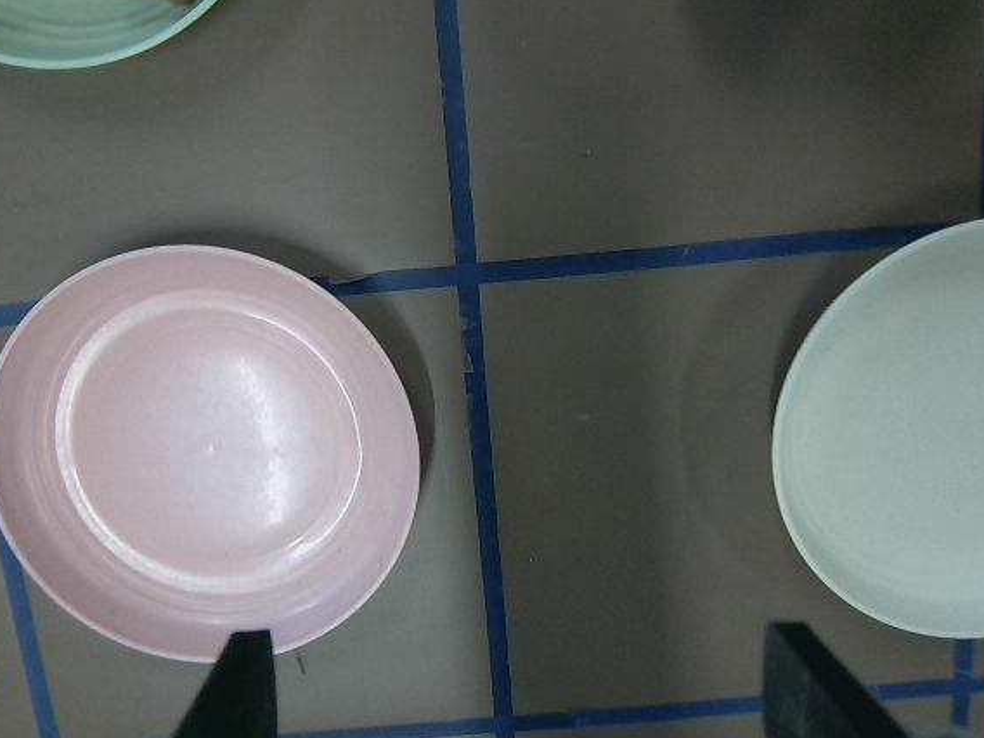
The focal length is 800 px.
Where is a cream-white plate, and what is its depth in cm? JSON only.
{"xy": [908, 430], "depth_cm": 38.4}
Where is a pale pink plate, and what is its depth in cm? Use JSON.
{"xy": [207, 447], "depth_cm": 39.1}
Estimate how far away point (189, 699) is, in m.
0.43
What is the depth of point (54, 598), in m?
0.38
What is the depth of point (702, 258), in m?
0.37
